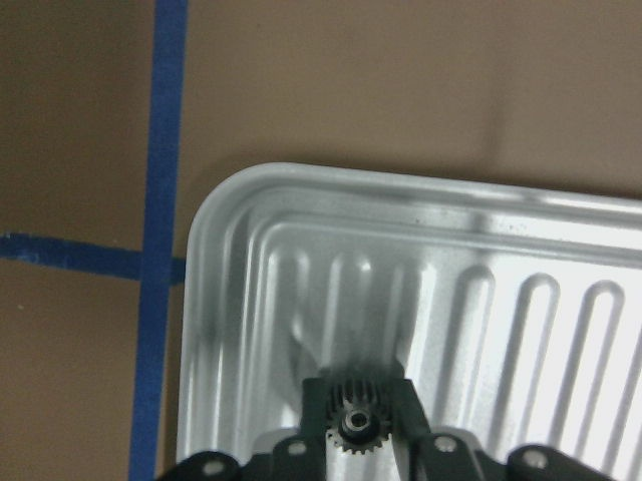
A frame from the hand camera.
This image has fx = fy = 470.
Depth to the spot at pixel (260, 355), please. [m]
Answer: roughly 0.16 meters
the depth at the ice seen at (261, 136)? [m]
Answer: not found
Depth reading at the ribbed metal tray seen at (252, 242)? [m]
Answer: roughly 0.15 meters
